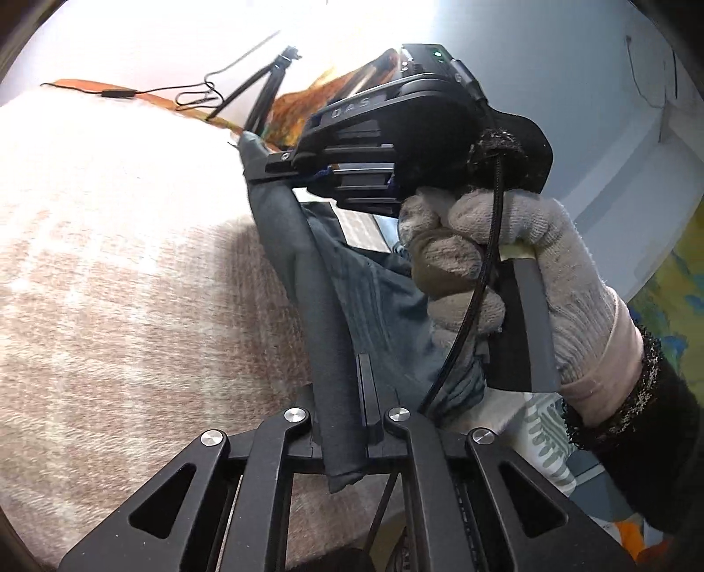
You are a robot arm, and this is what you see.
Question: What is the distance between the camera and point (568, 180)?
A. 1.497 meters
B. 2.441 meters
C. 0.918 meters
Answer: C. 0.918 meters

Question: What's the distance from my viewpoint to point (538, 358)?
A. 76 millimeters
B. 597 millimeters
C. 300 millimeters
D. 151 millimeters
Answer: A. 76 millimeters

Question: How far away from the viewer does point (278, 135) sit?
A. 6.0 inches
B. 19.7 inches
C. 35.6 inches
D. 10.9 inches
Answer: B. 19.7 inches

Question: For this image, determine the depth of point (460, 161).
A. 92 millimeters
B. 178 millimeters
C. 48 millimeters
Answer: A. 92 millimeters

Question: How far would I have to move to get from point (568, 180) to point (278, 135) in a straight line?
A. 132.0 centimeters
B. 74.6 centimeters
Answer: A. 132.0 centimeters

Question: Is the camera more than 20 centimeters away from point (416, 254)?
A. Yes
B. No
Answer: B. No

